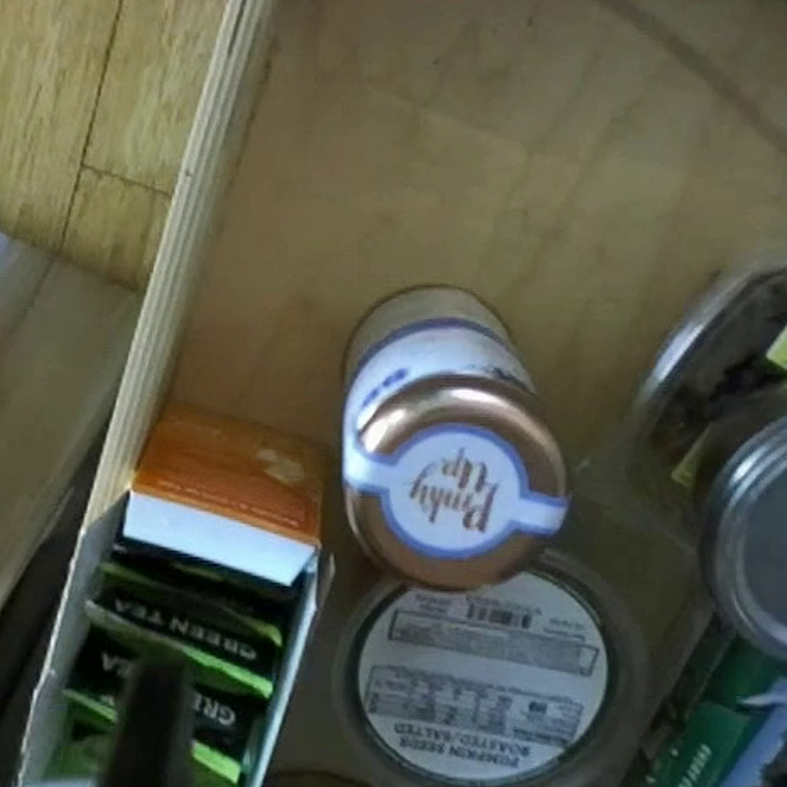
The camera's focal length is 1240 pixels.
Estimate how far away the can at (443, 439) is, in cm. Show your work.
Physical span ≈ 6.1 cm
Edge pixels: (343, 482), (539, 399)
Span in the image = √((539 − 343)² + (482 − 399)²) = 213 px
Distance from the camera = focal length × physical span ÷ span in the image = 1240 × 6.1 ÷ 213 = 35.5 cm
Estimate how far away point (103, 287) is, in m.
0.913
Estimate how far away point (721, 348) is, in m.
0.415
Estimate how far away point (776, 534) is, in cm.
37.7
